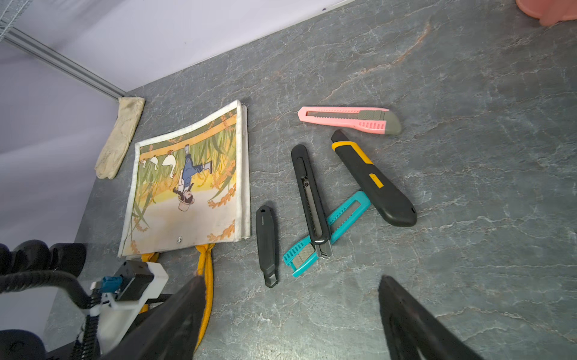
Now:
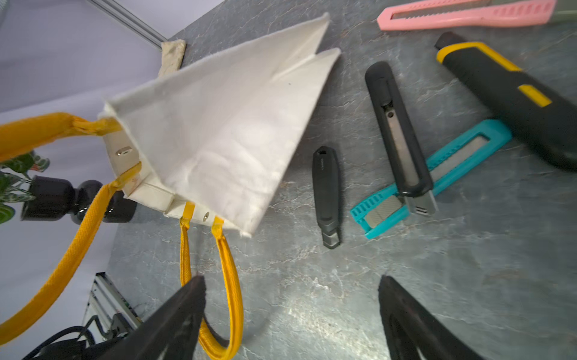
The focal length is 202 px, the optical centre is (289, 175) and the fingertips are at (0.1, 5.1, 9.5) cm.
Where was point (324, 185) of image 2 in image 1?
[264, 236]
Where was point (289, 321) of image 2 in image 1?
[240, 354]
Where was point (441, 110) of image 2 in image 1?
[337, 181]
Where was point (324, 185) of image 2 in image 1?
[264, 237]
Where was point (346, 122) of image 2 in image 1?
[280, 186]
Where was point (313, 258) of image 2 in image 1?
[258, 297]
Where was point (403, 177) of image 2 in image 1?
[314, 230]
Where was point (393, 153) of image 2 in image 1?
[308, 212]
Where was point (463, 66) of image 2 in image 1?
[344, 156]
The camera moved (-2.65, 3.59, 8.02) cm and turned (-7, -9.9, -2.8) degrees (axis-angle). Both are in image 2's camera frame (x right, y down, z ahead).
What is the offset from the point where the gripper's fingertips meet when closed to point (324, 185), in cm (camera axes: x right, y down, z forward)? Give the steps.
Same point in image 1: (264, 236)
Lens distortion: small
With the camera's turn undone = (264, 236) rotated by (7, 9.9, 2.8) degrees = (297, 209)
Disparity in x = 297 − 324 = -27 px
Pixels from centre = 297 − 289 = 8 px
Depth = (focal length × move right − pixels from centre × move ahead) / disparity = (202 × (-2.65) − 8 × 8.02) / (-27) = (-535.3 − 64.16) / (-27) = -599.46 / (-27) = 22.2 cm
Right of the camera = (x − centre x) × depth / focal length = (324 − 289) × 22.2 / 202 = 3.8 cm
Down from the camera = (y − centre y) × depth / focal length = (185 − 175) × 22.2 / 202 = 1.1 cm
From the fingertips = (right, down, depth) − fingertips = (3.8, 1.1, 22.2) − (0.1, 5.1, 9.5) = (3.7, -4.0, 12.7) cm
Would closing now pinch that exact spot? no
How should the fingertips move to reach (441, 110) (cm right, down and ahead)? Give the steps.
Same point in image 1: (337, 181)
Lens distortion: small
With the camera's turn undone = (337, 181) rotated by (7, 9.9, 2.8) degrees = (376, 159)
Disparity in x = 376 − 441 = -65 px
Pixels from centre = 376 − 289 = 87 px
Depth = (focal length × move right − pixels from centre × move ahead) / disparity = (202 × (-2.65) − 87 × 8.02) / (-65) = (-535.3 − 697.74) / (-65) = -1233.04 / (-65) = 19.0 cm
Right of the camera ≈ 14.3 cm
Down from the camera ≈ -5.7 cm
From the fingertips = (right, down, depth) − fingertips = (14.3, -5.7, 19.0) − (0.1, 5.1, 9.5) = (14.2, -10.8, 9.5) cm
Would closing now pinch that exact spot? no
